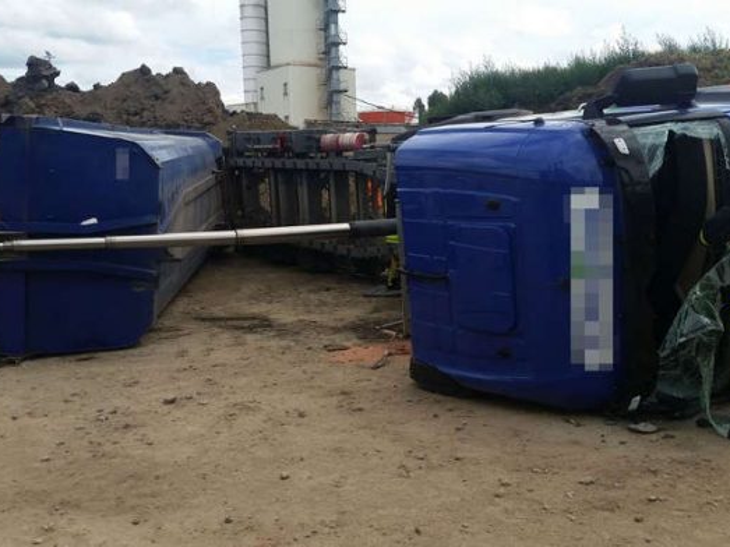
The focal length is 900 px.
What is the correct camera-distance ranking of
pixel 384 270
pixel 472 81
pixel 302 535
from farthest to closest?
pixel 472 81 > pixel 384 270 > pixel 302 535

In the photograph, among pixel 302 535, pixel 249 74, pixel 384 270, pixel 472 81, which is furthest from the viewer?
pixel 249 74

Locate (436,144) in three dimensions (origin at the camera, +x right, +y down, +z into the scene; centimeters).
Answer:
(42, -77, 534)

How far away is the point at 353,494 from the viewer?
160 inches

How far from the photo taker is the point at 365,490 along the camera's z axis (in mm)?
4108

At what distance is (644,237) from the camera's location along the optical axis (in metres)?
4.59

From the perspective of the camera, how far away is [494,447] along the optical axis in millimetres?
4599

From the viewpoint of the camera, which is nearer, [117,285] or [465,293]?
[465,293]

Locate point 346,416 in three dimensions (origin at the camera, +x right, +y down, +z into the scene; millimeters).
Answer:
(-105, 836, 5258)

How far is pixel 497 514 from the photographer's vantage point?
378 centimetres

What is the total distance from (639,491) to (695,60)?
1919 centimetres

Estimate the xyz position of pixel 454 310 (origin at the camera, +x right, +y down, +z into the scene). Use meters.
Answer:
(0.52, 0.22, 5.25)

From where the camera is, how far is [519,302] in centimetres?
487

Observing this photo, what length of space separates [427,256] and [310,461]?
4.98ft

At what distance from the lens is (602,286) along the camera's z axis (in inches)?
183

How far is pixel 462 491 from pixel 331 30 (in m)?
36.0

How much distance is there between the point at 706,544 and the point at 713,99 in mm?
3512

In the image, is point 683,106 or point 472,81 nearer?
point 683,106

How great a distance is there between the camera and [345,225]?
7.21 meters

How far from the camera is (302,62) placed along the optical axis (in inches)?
1522

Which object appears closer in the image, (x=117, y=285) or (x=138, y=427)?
(x=138, y=427)

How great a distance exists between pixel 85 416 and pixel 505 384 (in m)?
2.51

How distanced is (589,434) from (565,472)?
55 centimetres
